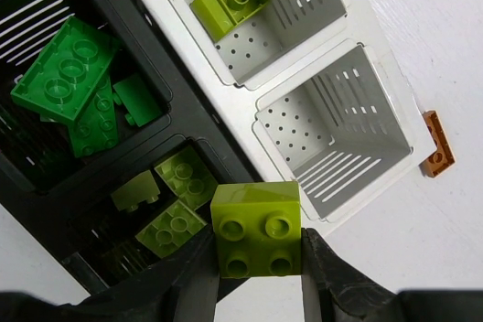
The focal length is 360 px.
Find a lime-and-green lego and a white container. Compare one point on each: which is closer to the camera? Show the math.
Lime-and-green lego: pixel (255, 216), depth ≈ 12.5 cm
White container: pixel (318, 106), depth ≈ 30.8 cm
Depths: 12.5 < 30.8
Closer: lime-and-green lego
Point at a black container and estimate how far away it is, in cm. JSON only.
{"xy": [56, 193], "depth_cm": 17.2}
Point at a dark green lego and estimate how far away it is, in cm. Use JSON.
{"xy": [58, 85], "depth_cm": 19.7}
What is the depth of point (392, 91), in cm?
21.5
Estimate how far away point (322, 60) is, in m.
0.197
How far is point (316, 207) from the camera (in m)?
0.235
